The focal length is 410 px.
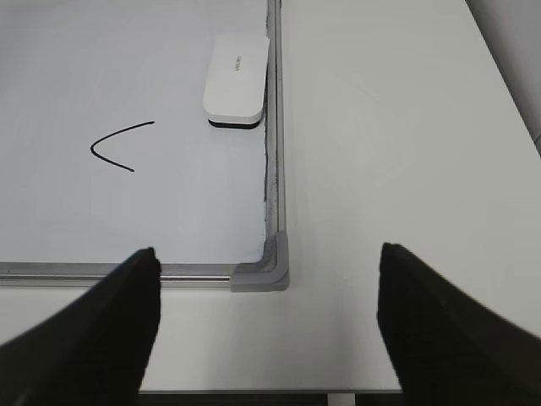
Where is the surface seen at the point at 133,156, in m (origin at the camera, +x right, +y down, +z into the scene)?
(-0.135, -0.029, 0.402)

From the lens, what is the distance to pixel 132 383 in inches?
3.86

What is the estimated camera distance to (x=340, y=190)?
39.0cm

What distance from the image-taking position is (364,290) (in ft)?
1.094

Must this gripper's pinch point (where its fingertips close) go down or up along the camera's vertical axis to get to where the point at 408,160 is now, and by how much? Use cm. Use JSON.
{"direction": "up", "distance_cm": 5.2}

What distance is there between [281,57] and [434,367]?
17.89 inches

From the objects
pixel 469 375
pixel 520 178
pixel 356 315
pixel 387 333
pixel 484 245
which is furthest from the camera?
pixel 520 178

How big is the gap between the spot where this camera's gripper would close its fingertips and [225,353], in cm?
21.1

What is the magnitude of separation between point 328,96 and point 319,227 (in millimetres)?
168

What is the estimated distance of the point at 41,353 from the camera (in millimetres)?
70

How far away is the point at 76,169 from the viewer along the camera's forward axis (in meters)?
0.393

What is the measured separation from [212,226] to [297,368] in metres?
0.133

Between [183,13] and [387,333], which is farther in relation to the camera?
[183,13]

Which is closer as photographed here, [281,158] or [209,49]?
[281,158]

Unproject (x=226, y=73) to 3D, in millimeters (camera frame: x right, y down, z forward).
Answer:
(-48, -118, 429)

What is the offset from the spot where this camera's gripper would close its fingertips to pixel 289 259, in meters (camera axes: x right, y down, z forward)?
(0.016, 0.035, 0.228)

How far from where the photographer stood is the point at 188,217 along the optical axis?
36.4 centimetres

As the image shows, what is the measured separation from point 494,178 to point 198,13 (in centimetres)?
40.4

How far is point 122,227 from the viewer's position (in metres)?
0.358

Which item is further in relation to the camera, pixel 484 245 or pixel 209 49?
pixel 209 49

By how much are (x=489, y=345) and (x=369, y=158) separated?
0.350 meters

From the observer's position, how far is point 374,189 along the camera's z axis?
1.282ft

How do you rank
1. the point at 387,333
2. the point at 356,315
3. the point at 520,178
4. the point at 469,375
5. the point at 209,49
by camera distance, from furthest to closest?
1. the point at 209,49
2. the point at 520,178
3. the point at 356,315
4. the point at 387,333
5. the point at 469,375

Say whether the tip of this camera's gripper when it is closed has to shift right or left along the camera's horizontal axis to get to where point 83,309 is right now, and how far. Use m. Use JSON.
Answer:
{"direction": "left", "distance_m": 0.037}

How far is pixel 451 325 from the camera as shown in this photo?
0.080 m

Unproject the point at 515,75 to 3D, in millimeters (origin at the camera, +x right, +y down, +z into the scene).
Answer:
(287, -132, 494)

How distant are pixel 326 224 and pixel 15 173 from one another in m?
0.291
